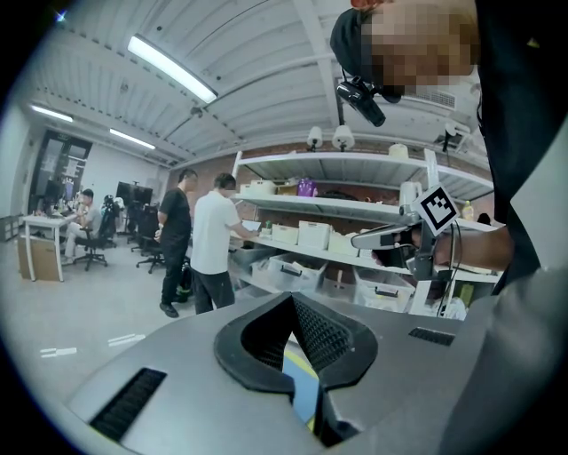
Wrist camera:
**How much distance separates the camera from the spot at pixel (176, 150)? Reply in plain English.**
Approximately 2.92 metres.

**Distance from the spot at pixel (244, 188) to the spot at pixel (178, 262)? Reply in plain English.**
Looks like 1.13 metres.

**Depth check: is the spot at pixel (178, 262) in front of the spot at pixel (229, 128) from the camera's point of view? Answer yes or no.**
Yes.

